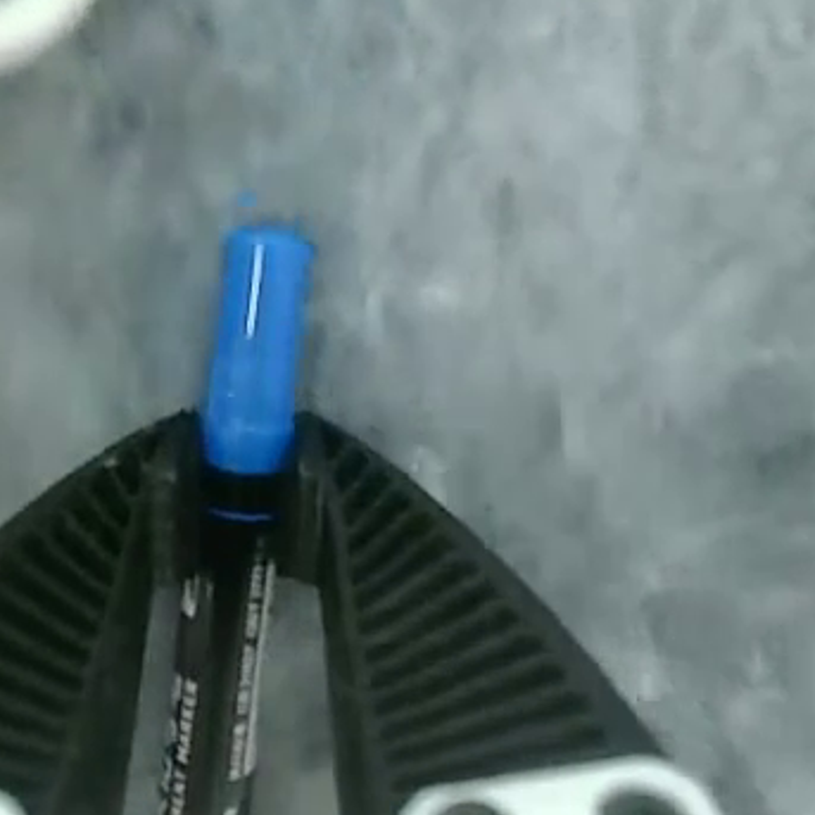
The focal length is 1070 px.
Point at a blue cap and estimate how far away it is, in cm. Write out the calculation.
Location: (264, 272)
Opposite edges: (241, 474), (270, 227)
Apparent span = sqrt((270 - 241)**2 + (474 - 227)**2) = 249 px
Real span ~ 2.7 cm
Distance from the camera = focal length * real span / apparent span = 1070 * 2.7 / 249 = 11.6 cm
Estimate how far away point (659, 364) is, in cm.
12.5
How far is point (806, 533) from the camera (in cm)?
12.8
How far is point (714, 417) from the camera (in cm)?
12.6
